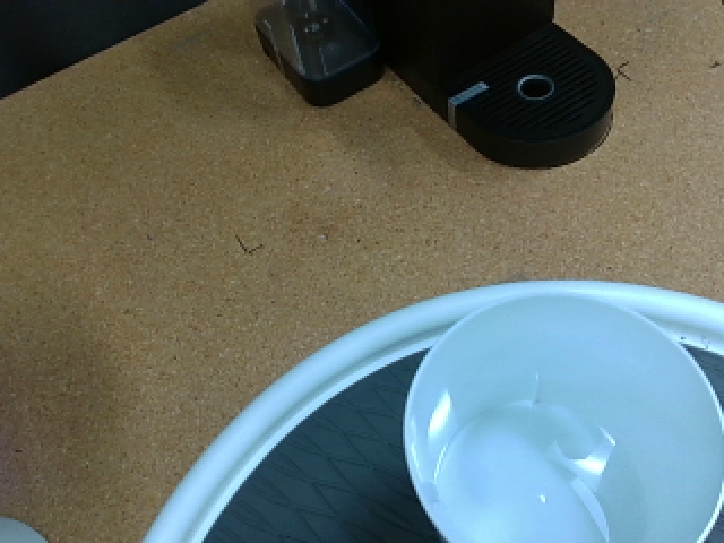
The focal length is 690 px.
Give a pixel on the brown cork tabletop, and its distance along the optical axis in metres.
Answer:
(250, 204), 0.547 metres

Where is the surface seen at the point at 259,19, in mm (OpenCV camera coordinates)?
(-102, -225, 624)

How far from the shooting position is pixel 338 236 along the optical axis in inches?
20.43

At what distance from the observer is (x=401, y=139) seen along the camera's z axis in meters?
0.566

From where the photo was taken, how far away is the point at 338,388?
0.257m

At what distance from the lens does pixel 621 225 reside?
0.493 m

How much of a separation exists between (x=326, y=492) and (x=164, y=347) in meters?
0.279

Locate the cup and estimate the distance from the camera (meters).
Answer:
(566, 431), 0.226 meters

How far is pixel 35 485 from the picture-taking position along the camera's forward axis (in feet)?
1.445

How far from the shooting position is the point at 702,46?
22.89 inches

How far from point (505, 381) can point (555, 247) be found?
28.9 centimetres

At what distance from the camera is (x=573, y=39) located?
1.839ft

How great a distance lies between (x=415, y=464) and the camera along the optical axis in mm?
162

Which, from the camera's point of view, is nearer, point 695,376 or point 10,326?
point 695,376

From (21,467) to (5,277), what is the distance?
0.161 m

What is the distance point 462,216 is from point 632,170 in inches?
5.14

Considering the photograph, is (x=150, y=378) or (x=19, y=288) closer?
(x=150, y=378)

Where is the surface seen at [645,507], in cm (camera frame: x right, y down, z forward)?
(7.8, 6.8, 20.1)

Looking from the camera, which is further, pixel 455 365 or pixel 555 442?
pixel 555 442
